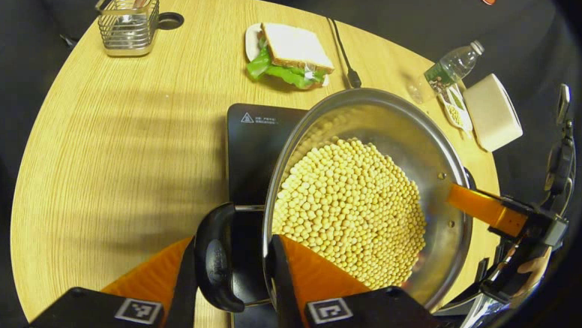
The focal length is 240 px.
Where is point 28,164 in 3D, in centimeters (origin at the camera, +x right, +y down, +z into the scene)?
(-30.8, 1.4, 15.7)

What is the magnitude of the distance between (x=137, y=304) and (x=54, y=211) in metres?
0.232

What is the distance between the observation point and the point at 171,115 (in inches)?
10.08

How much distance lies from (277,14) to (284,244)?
45.4cm

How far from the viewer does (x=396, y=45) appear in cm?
53.0

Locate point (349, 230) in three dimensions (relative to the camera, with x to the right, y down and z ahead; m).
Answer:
(0.053, 0.066, 0.201)

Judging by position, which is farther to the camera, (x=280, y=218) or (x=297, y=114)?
(x=297, y=114)

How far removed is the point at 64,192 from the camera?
0.581 ft

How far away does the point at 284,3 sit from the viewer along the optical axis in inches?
15.85

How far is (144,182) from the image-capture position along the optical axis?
8.83 inches

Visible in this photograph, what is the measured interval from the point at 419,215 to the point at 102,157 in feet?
1.224

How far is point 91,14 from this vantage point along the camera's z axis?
1.146 ft

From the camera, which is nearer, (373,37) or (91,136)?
(91,136)

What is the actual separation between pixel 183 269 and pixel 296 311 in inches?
2.26

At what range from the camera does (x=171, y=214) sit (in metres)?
0.228

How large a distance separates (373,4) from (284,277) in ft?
1.876

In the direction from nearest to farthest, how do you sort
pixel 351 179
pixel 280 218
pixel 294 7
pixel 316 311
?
pixel 316 311 → pixel 280 218 → pixel 351 179 → pixel 294 7

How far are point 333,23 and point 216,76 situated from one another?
0.332 m

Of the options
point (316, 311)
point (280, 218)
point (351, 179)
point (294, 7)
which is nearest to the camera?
point (316, 311)

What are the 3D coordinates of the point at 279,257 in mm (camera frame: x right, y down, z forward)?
(-4, 54, 115)

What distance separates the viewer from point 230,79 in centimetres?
30.2

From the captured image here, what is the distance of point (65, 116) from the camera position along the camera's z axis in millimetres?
194

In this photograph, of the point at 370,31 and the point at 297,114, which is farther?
the point at 370,31
